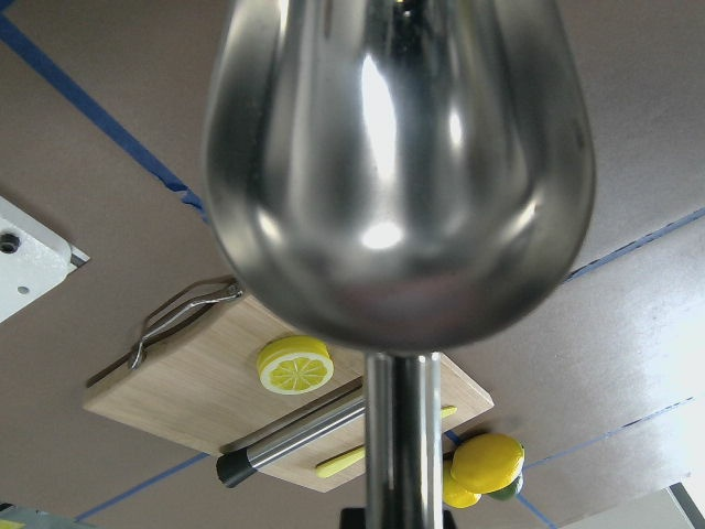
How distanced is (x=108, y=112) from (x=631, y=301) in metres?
0.476

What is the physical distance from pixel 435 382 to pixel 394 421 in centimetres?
1.1

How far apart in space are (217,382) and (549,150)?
0.372m

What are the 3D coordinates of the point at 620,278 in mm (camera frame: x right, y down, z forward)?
(244, 14, 466)

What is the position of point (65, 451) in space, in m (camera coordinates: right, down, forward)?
(-0.272, 0.178, 0.479)

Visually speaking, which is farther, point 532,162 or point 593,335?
point 593,335

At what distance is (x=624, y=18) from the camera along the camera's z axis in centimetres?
28.9

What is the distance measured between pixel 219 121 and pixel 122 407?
1.251 ft

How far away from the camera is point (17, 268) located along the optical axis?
0.306 metres

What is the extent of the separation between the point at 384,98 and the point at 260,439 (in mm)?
466

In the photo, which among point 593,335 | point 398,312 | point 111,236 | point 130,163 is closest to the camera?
point 398,312

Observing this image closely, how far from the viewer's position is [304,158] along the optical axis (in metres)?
0.092

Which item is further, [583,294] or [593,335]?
[593,335]

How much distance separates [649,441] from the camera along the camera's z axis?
78.3 cm

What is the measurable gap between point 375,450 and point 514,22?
0.099 m

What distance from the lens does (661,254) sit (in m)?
0.454

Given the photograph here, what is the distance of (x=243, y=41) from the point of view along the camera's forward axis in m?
0.105

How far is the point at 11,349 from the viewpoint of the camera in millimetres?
374

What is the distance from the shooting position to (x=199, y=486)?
581 mm

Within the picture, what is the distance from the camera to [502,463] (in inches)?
23.66

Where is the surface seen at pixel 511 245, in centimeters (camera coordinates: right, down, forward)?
(3.1, -0.3, 9.9)

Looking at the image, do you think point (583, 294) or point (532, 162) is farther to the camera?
point (583, 294)

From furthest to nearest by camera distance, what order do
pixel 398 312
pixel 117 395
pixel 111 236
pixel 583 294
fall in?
pixel 583 294 > pixel 117 395 > pixel 111 236 > pixel 398 312
